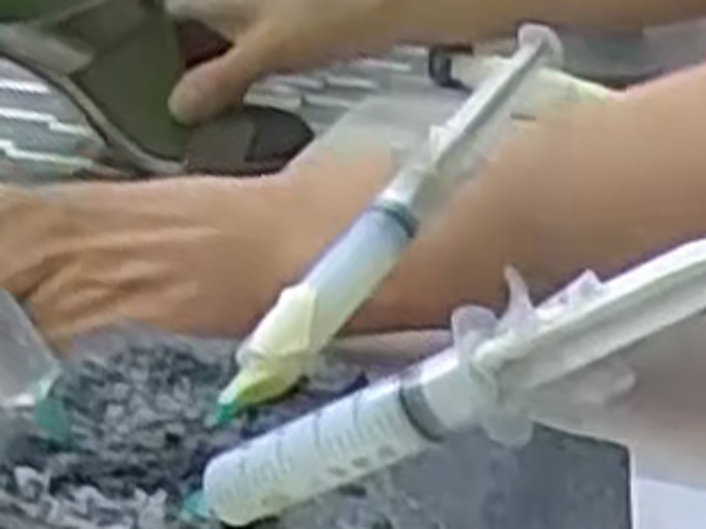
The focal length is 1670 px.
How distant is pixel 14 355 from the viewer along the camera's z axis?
0.406 metres

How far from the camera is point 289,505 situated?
36.8cm

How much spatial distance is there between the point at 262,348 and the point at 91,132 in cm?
51.8

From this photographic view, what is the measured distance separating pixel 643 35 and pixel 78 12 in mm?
343

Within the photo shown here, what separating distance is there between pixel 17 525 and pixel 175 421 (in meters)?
0.071

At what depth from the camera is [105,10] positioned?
0.907 meters

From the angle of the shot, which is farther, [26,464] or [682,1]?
[682,1]

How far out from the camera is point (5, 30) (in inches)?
36.38

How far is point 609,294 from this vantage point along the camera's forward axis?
1.027ft

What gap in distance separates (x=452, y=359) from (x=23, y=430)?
128mm

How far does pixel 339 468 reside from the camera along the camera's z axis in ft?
1.158

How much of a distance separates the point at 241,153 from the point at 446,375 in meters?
0.589

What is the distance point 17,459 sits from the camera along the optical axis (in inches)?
15.77

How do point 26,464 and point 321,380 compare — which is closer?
point 26,464

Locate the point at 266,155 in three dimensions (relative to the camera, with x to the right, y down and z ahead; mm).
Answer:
(-47, -59, 907)

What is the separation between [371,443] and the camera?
345mm

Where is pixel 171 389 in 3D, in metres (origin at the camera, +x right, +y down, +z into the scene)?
(-0.049, 0.034, 0.456)

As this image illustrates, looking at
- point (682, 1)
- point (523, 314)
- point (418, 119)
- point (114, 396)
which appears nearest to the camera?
point (523, 314)

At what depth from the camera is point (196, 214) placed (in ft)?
1.757

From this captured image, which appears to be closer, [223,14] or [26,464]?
[26,464]

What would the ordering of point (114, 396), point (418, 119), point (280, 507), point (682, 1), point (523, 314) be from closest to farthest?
point (523, 314)
point (280, 507)
point (114, 396)
point (418, 119)
point (682, 1)

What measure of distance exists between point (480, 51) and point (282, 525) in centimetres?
61.7

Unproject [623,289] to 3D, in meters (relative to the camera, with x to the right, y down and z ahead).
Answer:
(0.050, 0.005, 0.311)
